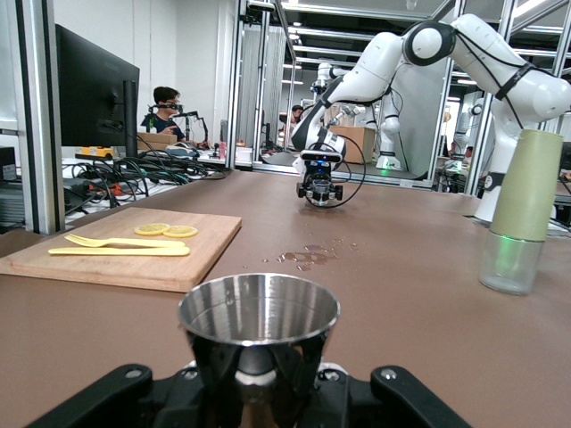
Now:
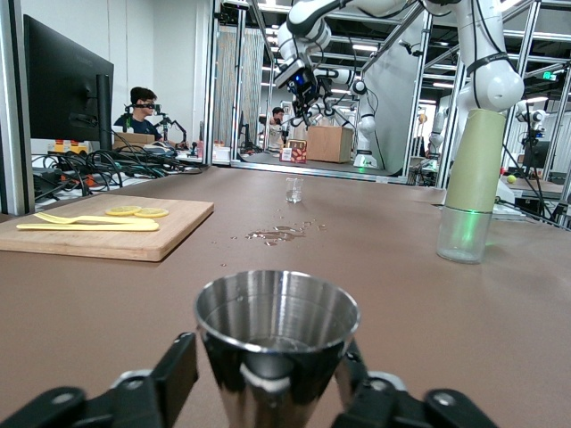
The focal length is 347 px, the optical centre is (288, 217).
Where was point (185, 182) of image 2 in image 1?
[209, 189]
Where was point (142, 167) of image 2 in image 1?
[166, 172]
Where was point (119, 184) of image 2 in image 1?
[144, 192]
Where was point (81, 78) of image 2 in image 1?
[109, 84]
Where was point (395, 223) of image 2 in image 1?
[429, 240]
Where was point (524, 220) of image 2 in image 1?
[565, 236]
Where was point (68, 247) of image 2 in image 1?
[99, 276]
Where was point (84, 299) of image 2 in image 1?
[118, 342]
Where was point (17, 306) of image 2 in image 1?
[50, 352]
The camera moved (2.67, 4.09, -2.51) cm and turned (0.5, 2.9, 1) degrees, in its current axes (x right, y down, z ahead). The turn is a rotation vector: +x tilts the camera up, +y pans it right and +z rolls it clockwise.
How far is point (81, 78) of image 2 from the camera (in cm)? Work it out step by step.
Same point in image 1: (109, 84)
Lens distortion: small
Corrected for the turn = (109, 84) rotated by (-0.5, -2.9, -1) degrees = (84, 87)
Parallax in y = 87 - 78 = 9 px, too small to triangulate
Depth: about 115.2 cm
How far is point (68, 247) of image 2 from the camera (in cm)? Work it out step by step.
Same point in image 1: (99, 276)
Lens distortion: small
Corrected for the turn = (99, 276) rotated by (-0.5, -2.9, -1) degrees = (76, 284)
Parallax in y = 284 - 247 = 37 px
Pixels from centre = 284 - 217 = 67 px
Depth = (focal length * move down - pixels from centre * move ahead) / parallax = (347 * 4.09 - 67 * (-2.51)) / 37 = (1419.23 - (-168.17)) / 37 = 1587.4 / 37 = 42.9 cm
